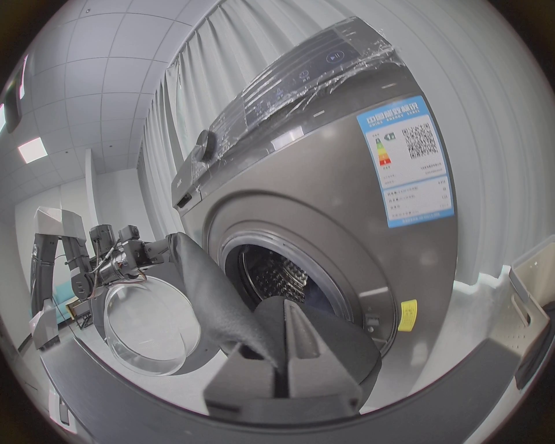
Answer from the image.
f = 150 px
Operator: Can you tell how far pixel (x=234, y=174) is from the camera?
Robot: 22.2 cm.
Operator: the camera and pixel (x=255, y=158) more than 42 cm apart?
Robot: No.
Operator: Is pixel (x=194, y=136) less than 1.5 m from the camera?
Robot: Yes.
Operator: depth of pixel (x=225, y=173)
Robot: 23.4 cm.
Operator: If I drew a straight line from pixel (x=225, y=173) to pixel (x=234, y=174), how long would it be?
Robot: 2.4 cm.
